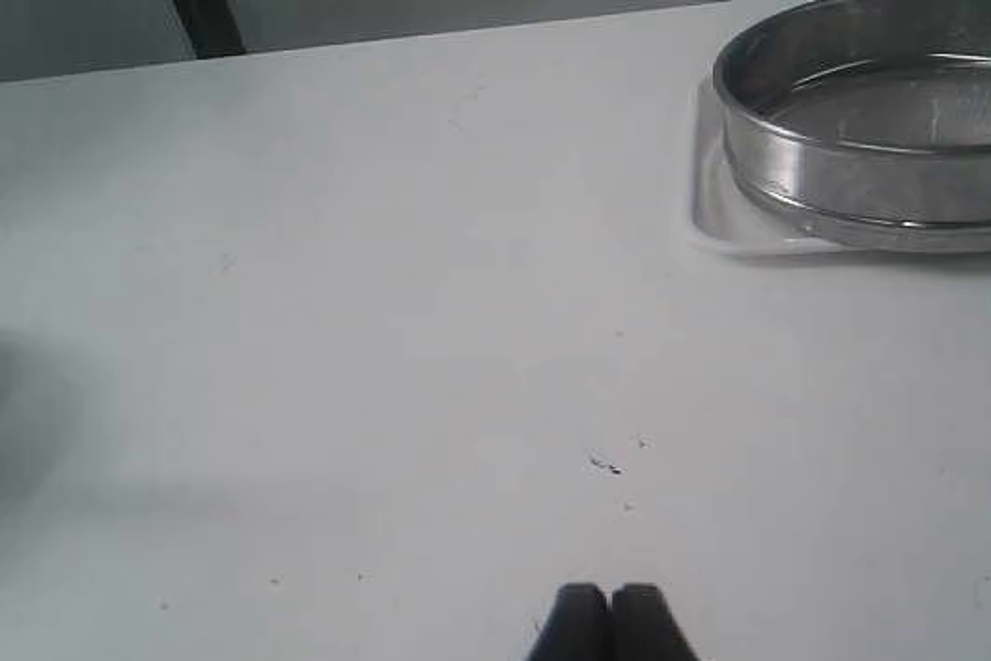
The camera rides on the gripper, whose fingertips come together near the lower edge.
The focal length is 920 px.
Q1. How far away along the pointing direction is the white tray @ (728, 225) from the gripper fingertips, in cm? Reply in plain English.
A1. Ignoring sideways offset, the white tray @ (728, 225) is ahead of the fingertips along the gripper's pointing direction by 33.3 cm.

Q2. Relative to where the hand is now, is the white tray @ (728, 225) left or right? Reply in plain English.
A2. To center on the white tray @ (728, 225), the arm must translate right.

